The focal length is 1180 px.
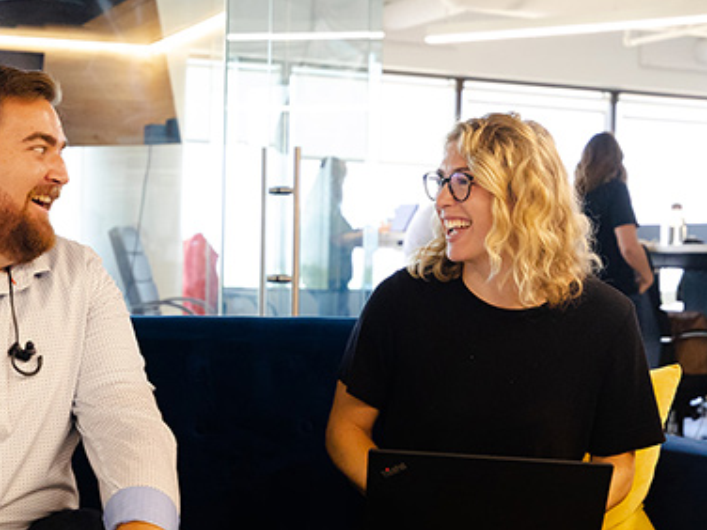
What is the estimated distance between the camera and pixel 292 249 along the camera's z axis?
464 centimetres

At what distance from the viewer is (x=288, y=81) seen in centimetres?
474

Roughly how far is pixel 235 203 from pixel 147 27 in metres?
0.83

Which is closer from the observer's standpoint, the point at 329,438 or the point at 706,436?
the point at 329,438

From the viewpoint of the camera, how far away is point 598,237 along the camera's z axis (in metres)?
5.15

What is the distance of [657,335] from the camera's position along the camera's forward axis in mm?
5685

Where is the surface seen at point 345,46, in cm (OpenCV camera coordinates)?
(-4, -93, 498)

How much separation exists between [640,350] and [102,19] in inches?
129

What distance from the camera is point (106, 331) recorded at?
5.78 ft

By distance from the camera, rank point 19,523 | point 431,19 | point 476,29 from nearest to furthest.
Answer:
point 19,523 → point 476,29 → point 431,19

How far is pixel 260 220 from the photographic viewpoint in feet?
15.2

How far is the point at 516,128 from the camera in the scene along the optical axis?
2.07 m

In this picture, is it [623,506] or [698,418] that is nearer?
[623,506]

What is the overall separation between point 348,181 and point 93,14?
1251 mm

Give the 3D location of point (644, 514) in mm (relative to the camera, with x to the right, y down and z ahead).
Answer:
(539, 464, 2209)

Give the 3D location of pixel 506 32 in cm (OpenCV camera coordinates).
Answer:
(110, -168, 860)

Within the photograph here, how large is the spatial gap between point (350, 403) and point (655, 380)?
0.66 m

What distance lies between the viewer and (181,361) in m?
2.19

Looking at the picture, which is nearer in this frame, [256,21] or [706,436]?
[256,21]

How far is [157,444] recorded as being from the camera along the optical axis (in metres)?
1.64

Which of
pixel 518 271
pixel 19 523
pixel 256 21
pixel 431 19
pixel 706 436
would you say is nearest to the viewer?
pixel 19 523

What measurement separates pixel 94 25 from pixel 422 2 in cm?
571

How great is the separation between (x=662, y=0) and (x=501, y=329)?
9.09 metres
